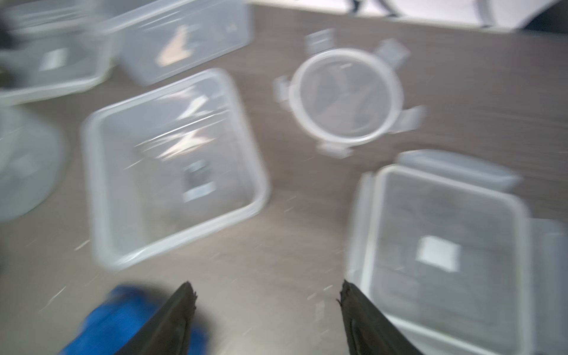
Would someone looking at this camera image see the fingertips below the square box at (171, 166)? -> yes
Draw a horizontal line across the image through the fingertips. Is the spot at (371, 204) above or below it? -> above
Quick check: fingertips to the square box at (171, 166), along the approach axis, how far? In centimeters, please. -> ~20.5 cm
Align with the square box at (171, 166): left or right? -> left
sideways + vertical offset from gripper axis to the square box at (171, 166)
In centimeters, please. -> left: 15.6 cm; down: 2.7 cm
